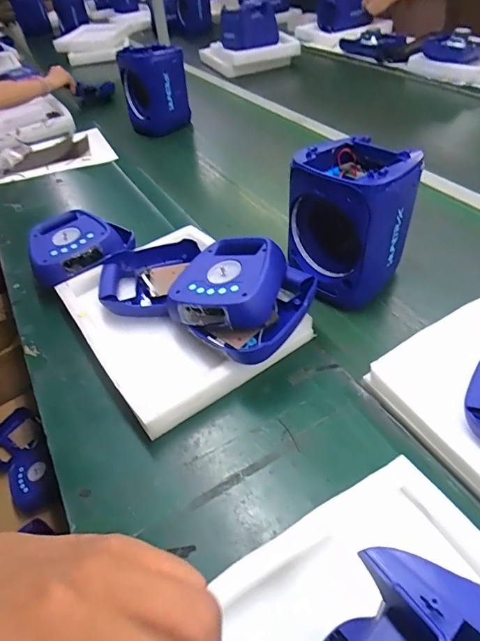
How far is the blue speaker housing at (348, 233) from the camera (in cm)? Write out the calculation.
Endpoints: (354, 136), (354, 310)
Actual size: about 28.0 cm
Size in pixels = 310 - 136 = 174 px
Focal length: about 420 px
Depth = focal length * actual size / size in pixels = 420 * 28.0 / 174 = 67.6 cm
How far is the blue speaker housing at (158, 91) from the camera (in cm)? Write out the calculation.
Endpoints: (148, 46), (160, 137)
Actual size: about 27.8 cm
Size in pixels = sqrt((160 - 148)^2 + (137 - 46)^2) = 92 px
Depth = focal length * actual size / size in pixels = 420 * 27.8 / 92 = 126.9 cm
